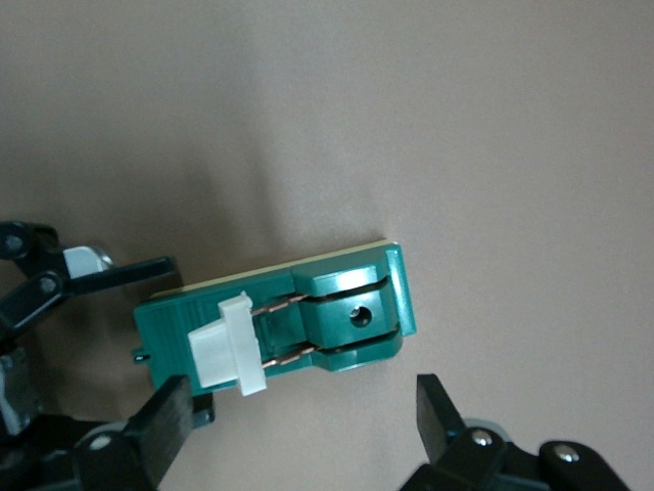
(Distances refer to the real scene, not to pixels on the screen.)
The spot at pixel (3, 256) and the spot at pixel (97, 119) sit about 0.073 m from each other.
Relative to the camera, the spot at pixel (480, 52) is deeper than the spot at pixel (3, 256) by 0.060 m.
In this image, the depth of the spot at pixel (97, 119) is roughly 0.178 m.
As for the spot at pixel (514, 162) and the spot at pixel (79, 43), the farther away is the spot at pixel (514, 162).
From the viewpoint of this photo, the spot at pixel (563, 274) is 0.221 m away.
